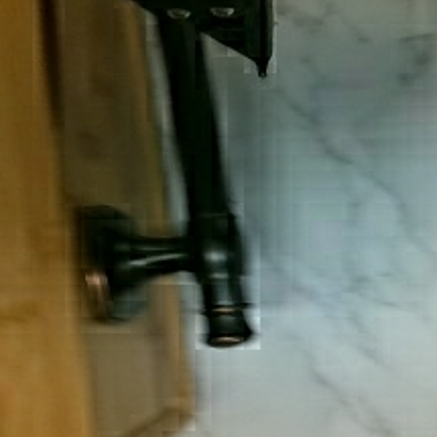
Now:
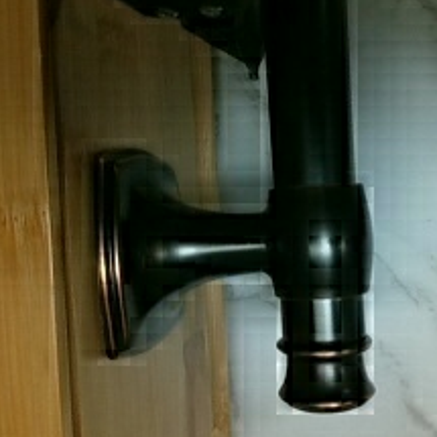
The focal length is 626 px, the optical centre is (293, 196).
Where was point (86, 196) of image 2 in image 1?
[81, 231]
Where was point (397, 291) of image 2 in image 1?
[297, 293]
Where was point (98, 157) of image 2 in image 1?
[87, 211]
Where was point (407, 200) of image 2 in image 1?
[295, 233]
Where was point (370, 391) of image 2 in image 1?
[254, 332]
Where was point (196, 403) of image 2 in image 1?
[160, 373]
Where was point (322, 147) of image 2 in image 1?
[210, 195]
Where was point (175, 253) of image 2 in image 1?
[133, 262]
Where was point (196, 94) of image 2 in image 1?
[149, 177]
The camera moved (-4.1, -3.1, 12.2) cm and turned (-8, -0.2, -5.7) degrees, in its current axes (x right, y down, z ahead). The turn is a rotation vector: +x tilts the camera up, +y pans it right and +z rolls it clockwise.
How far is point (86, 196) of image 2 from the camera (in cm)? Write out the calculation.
In image 1: (81, 231)
Lens distortion: small
Corrected for the turn = (81, 231) rotated by (8, 0.2, 5.7) degrees = (84, 122)
Disparity in y = 122 - 196 = -74 px
Pixels from centre = 122 - 196 = -74 px
Depth = (focal length * move down - pixels from centre * move ahead) / disparity = (626 * (-3.1) - (-74) * 12.2) / (-74) = (-1940.6 - (-902.8)) / (-74) = -1037.8 / (-74) = 14.0 cm
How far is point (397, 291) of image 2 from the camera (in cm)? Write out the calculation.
In image 1: (297, 293)
Lens distortion: small
Corrected for the turn = (297, 293) rotated by (8, 0.2, 5.7) degrees = (294, 205)
Disparity in x = 294 - 397 = -103 px
Pixels from centre = 294 - 293 = 1 px
Depth = (focal length * move right - pixels from centre * move ahead) / disparity = (626 * (-4.1) - 1 * 12.2) / (-103) = (-2566.6 - 12.2) / (-103) = -2578.8 / (-103) = 25.0 cm
